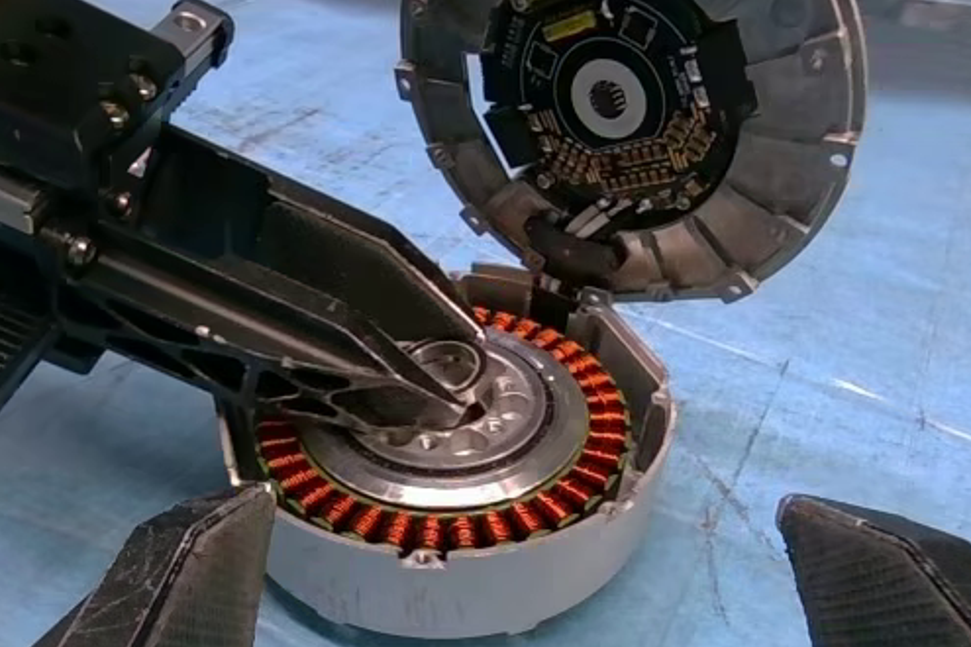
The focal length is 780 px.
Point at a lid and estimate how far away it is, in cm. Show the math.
Pixel: (646, 122)
Edges: (424, 132), (860, 132)
Size in the image = 860 - 424 = 436 px
Physical size: about 9.1 cm
Depth = focal length * physical size / size in the image = 780 * 9.1 / 436 = 16.3 cm
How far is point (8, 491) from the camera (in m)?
0.188
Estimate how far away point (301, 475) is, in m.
0.151
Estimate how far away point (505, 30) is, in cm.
15.4
